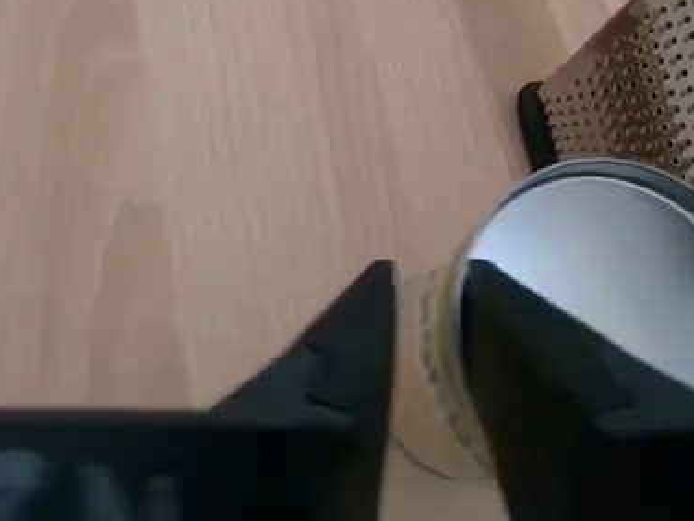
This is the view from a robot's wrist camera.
> Report the horizontal and vertical correction that brings the gripper in line with the can at (x=606, y=235). Roughly is fine. Reply in plain English.
Depth aside, aligning with the can at (x=606, y=235) needs a move of 3 centimeters to the right and 1 centimeter up.
